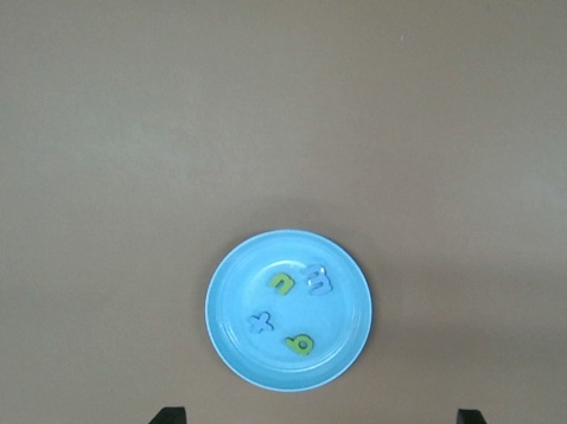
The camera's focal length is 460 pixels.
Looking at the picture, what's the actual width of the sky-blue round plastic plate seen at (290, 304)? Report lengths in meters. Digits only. 0.199
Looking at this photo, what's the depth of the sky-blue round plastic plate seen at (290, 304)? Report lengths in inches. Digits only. 22.6
